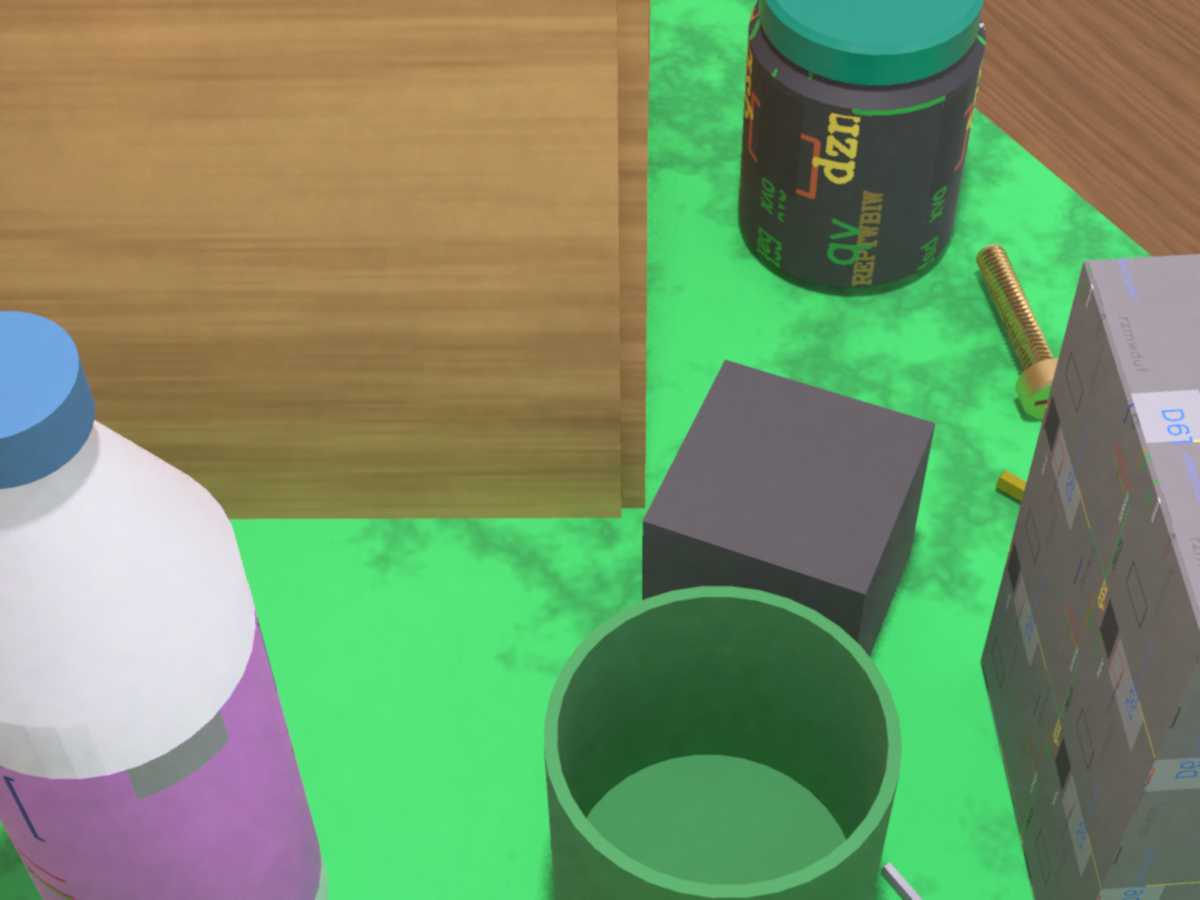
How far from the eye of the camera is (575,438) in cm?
53.6

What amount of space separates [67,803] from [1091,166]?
1738mm

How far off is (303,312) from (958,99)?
0.680 feet

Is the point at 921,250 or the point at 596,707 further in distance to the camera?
the point at 921,250

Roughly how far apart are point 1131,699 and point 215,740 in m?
0.187

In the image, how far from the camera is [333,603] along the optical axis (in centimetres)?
54.7

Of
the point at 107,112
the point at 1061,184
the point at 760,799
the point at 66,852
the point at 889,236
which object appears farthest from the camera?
the point at 1061,184

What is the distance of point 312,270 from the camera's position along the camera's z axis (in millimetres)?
484

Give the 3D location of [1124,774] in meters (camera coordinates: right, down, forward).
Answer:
(0.110, 0.068, 0.401)

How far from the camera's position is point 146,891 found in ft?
1.354

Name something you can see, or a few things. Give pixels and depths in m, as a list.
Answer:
- bolt (1019, 329): 0.592 m

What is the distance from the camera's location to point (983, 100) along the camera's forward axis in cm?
203.4

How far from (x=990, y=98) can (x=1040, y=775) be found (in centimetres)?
165.8

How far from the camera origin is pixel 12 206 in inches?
18.42

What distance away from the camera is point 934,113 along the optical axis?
56.3 centimetres

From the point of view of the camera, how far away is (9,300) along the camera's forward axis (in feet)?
1.620

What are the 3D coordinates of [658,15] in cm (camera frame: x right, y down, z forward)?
(2.2, -16.1, 71.1)

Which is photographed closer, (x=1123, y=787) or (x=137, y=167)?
(x=1123, y=787)
